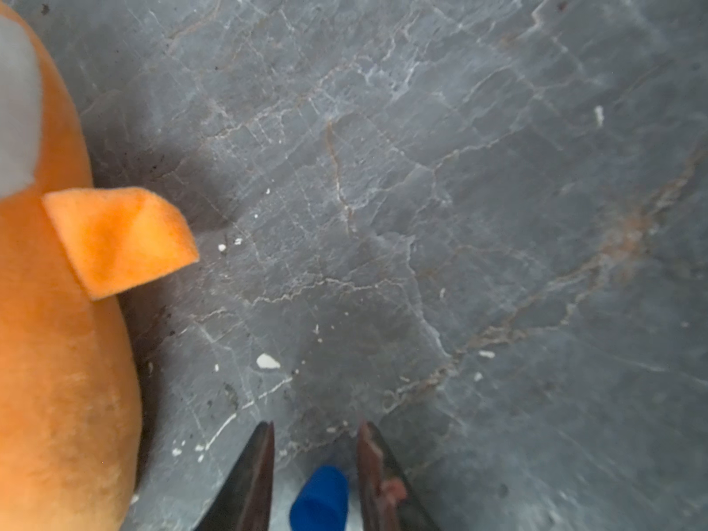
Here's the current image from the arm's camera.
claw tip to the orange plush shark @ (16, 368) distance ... 8.4 centimeters
